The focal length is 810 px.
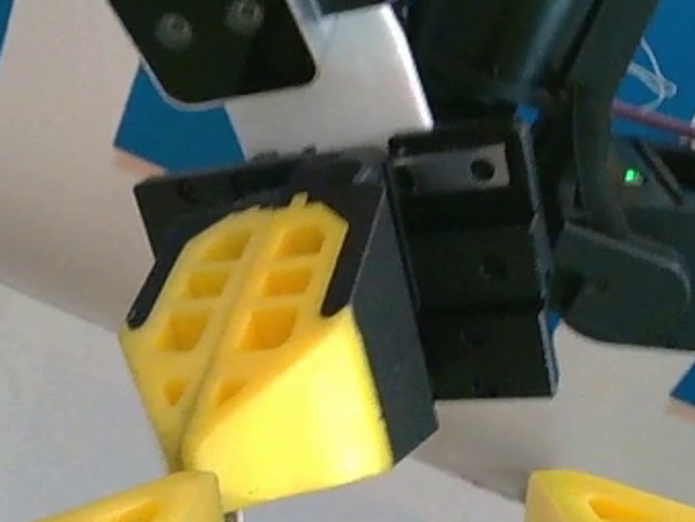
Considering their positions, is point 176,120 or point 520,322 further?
point 176,120

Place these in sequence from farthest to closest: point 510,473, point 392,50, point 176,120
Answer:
point 510,473, point 176,120, point 392,50

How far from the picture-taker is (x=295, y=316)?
0.501 ft

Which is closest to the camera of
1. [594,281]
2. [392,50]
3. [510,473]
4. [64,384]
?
[392,50]

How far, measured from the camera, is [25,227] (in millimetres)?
741

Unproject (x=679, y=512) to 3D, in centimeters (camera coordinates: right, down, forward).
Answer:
(3.2, 2.4, 7.9)

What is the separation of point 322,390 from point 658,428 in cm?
69.4

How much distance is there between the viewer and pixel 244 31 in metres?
0.180

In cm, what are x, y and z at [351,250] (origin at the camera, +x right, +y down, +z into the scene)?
(0.1, -0.2, 15.9)

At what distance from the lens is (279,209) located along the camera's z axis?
0.179 meters

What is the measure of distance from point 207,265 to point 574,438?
673 millimetres

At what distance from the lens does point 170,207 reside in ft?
0.692

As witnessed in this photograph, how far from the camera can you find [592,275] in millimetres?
257

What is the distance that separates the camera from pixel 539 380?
197mm

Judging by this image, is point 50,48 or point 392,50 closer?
point 392,50

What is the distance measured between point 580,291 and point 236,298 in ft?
0.454

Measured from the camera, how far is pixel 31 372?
62.7 cm

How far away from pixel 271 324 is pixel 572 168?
5.62 inches

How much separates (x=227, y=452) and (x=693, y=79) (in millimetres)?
572

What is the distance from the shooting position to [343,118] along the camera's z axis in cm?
20.5

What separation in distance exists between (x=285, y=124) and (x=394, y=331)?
71 millimetres

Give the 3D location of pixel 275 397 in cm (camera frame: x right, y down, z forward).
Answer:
(-1.2, 2.3, 14.1)
